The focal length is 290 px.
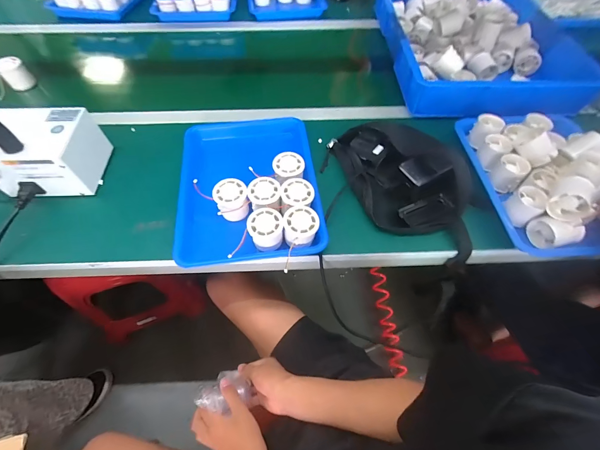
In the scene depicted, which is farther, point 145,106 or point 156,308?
point 145,106

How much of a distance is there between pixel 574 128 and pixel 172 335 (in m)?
1.28

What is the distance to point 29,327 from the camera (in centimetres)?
89.0

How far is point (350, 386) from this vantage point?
44.5 cm

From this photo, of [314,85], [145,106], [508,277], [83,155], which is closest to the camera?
[83,155]

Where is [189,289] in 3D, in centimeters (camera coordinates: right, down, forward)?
(-40.6, 23.8, 108.5)

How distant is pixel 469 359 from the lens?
1.04 metres

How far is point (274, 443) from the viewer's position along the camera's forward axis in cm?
47.7

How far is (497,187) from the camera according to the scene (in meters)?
0.56

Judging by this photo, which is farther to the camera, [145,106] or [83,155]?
[145,106]

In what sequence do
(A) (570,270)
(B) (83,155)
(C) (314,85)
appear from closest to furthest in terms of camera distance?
(B) (83,155)
(A) (570,270)
(C) (314,85)

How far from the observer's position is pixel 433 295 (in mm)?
741

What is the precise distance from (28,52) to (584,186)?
8.773 feet

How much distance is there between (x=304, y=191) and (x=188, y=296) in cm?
78.3

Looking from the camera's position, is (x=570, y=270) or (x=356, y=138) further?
(x=570, y=270)

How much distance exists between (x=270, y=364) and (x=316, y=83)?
156.5 centimetres

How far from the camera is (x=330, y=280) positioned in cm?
123.9

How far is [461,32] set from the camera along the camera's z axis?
83.0 centimetres

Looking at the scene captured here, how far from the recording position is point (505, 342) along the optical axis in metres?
0.92

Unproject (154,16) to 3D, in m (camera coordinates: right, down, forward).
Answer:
(-0.459, -0.658, 0.929)

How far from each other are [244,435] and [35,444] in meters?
0.73

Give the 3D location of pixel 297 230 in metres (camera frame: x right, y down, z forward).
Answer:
(-0.003, 0.009, 0.465)

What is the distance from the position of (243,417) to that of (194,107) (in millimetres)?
2322
